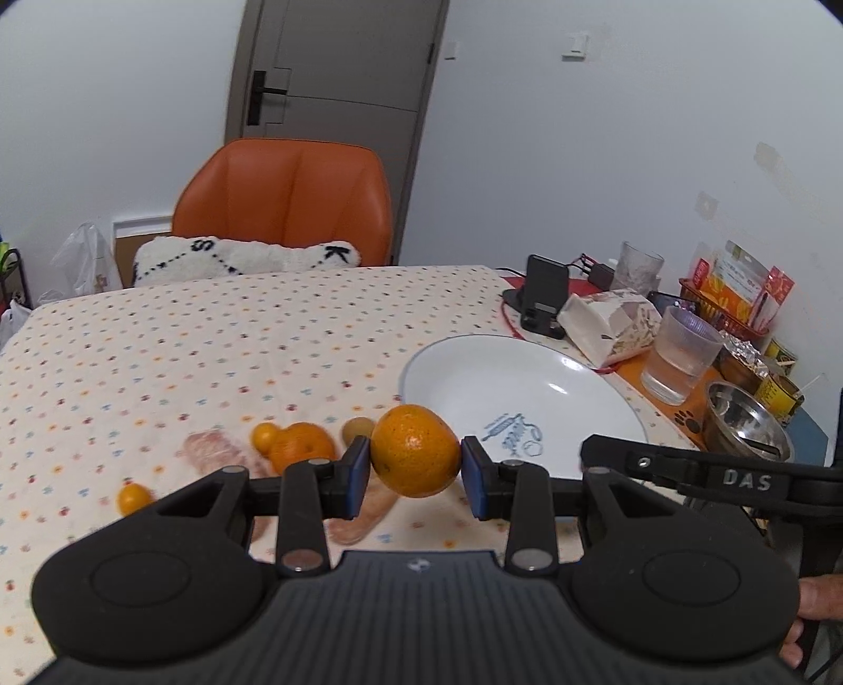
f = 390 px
**From where the camera sits, is the steel bowl at (744,422) closer or farther than the large orange at (414,446)?**
farther

**Taking the steel bowl at (744,422) as reference, does the white plate at (531,403) lie to the right or left of it in the picture?**
left

**Someone wants to drag the steel bowl at (744,422) to the large orange at (414,446). Do they drag it right or left in the picture?**
left

